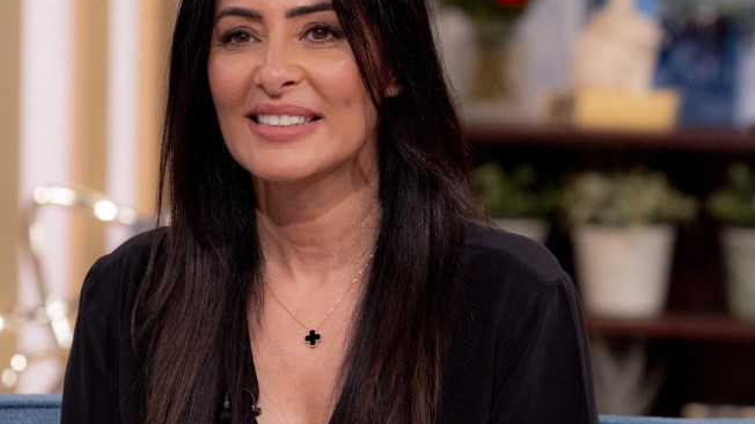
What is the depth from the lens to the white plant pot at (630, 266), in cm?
1022.7
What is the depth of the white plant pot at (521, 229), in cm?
1043.7
